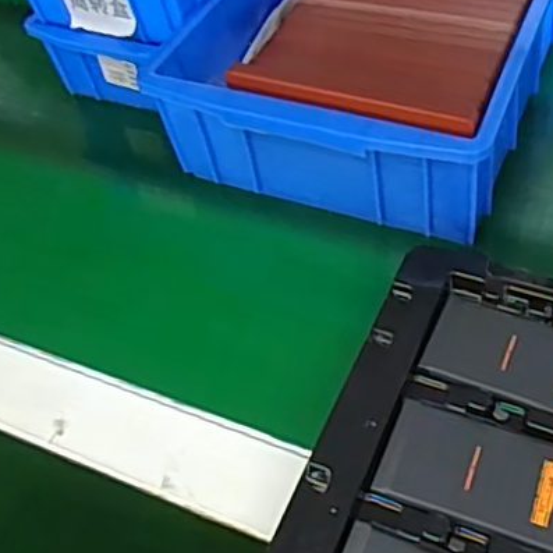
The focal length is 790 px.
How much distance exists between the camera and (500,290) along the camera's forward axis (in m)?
0.383

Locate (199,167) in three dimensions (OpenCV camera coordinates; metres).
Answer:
(-0.046, -0.069, 0.495)

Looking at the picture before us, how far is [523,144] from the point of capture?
49.0 centimetres

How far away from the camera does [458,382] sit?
1.176ft

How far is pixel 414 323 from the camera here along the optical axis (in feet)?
1.246

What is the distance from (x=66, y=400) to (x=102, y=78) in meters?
0.249

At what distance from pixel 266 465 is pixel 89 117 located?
1.115ft

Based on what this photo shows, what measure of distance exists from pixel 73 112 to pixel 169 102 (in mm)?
170

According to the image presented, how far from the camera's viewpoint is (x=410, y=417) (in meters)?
0.351

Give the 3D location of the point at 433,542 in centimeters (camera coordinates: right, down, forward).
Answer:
(6.3, 10.2, 31.8)

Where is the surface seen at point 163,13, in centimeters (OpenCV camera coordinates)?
(-6.9, -16.4, 48.4)

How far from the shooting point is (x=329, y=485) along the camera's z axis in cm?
33.7

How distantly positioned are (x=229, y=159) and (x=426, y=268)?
0.148 meters

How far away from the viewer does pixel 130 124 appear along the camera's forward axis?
0.596 m

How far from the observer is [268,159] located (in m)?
0.463

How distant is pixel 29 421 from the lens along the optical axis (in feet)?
1.387

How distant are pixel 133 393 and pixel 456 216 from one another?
19.0 centimetres
